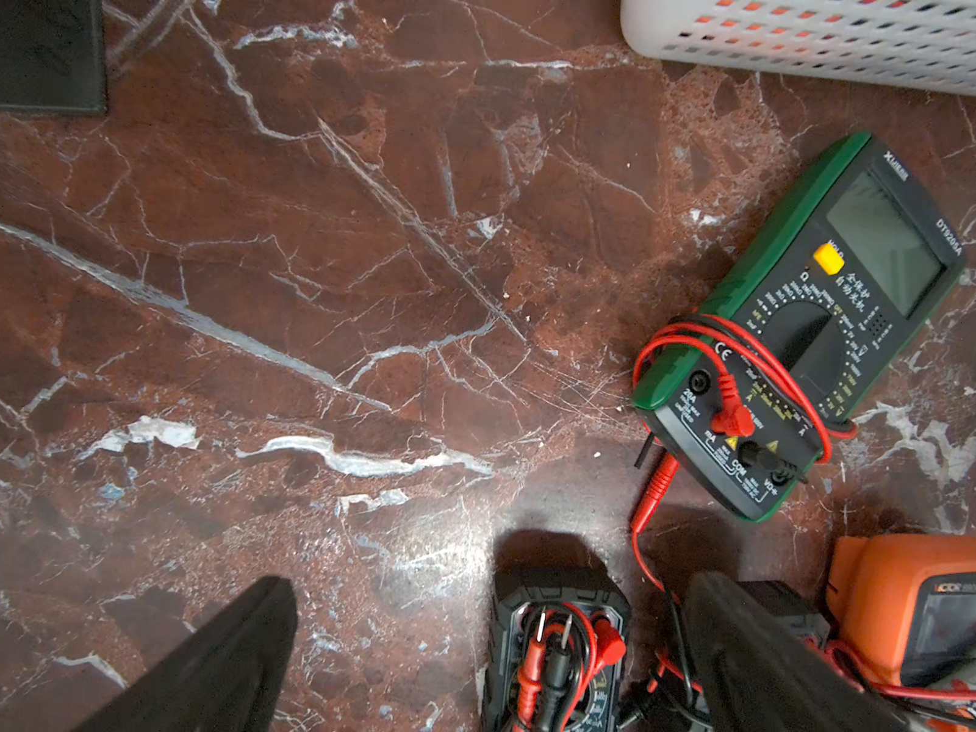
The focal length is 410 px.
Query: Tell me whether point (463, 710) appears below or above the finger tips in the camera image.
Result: below
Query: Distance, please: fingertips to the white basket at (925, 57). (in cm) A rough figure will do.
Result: 27
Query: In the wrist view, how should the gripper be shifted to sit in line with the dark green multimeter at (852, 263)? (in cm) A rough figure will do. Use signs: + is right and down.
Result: +17, -4
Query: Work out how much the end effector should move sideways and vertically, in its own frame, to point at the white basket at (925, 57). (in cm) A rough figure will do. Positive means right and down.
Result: +19, -12
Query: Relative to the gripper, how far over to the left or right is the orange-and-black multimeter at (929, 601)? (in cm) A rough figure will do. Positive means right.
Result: +20
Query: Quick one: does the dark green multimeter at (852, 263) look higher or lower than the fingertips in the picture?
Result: higher
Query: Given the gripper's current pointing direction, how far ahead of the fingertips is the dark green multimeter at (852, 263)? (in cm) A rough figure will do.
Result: 13
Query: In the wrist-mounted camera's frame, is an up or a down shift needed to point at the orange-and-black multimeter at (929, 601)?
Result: down
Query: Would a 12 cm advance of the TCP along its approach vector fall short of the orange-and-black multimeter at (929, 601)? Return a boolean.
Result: false
